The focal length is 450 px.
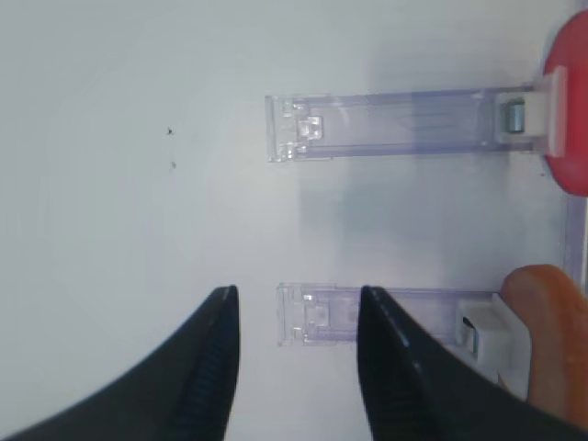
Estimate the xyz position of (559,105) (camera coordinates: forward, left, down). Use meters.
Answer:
(0.199, -0.116, -0.042)

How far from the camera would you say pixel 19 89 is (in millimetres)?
287

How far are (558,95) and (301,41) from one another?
0.440 ft

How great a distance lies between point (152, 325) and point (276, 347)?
83 mm

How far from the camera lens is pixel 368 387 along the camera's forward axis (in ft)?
0.345

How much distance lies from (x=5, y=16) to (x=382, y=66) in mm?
235

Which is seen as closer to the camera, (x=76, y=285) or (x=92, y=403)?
(x=92, y=403)

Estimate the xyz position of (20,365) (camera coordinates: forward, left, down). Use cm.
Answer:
(31.7, 19.1, 11.5)

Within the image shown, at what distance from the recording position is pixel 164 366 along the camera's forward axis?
7.9 centimetres

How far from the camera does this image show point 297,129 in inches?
10.49

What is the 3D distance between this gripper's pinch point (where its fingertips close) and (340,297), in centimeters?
16.1

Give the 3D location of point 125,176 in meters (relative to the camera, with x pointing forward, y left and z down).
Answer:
(0.286, 0.107, -0.015)

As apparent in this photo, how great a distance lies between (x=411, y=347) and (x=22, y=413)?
1.132 feet

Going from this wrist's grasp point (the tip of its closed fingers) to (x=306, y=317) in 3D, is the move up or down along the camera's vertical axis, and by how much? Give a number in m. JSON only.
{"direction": "down", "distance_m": 0.046}

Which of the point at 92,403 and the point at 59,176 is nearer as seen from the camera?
the point at 92,403

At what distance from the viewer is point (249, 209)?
0.277 metres

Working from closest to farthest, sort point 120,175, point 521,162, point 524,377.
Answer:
point 524,377, point 521,162, point 120,175

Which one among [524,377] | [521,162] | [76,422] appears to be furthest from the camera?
[521,162]

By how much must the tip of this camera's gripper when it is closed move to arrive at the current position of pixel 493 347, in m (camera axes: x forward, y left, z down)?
(0.104, -0.098, 0.045)

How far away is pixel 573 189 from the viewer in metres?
0.204

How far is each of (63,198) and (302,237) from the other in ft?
0.515

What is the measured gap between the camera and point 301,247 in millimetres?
277

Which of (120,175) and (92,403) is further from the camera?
(120,175)

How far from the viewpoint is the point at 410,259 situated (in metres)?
0.268

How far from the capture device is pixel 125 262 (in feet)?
0.964

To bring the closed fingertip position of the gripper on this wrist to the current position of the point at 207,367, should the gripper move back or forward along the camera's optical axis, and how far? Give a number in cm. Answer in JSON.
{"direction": "back", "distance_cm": 3.6}

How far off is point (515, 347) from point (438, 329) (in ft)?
0.185
